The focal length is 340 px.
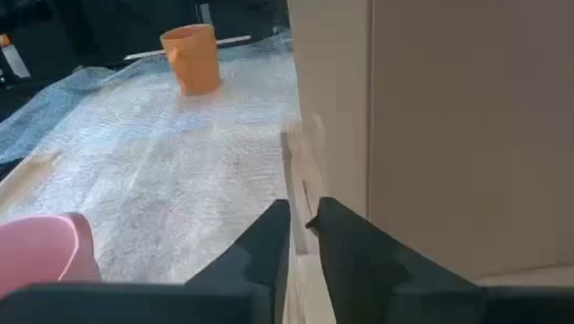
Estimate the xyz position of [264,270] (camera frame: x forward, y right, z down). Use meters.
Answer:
(0.062, -0.004, 0.019)

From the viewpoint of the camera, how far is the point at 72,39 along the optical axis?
2.268 ft

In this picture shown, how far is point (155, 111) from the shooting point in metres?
0.55

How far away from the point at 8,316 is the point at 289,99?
1.666 ft

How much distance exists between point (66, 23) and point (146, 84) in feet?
0.71

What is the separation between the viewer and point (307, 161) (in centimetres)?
38.5

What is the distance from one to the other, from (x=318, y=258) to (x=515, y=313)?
243mm

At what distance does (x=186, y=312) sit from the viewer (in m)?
0.04

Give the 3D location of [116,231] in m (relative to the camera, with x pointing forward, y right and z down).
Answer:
(0.322, -0.164, 0.066)

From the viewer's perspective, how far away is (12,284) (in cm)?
19.8

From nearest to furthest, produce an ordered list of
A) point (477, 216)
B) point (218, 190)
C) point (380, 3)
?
point (380, 3), point (477, 216), point (218, 190)

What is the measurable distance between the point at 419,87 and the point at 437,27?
25 mm

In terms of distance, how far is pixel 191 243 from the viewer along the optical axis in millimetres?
299

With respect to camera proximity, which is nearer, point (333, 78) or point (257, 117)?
point (333, 78)

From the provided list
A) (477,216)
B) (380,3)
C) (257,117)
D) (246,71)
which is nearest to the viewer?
(380,3)

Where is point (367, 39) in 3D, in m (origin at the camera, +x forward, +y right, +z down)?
(0.137, 0.032, -0.049)

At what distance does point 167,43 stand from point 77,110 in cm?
22.7

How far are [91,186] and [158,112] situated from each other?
0.19m

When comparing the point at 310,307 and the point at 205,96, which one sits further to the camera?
the point at 205,96

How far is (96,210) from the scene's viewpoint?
352 mm

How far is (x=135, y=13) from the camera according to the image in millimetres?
694

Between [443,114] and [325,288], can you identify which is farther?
[325,288]

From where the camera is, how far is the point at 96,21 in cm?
69.1
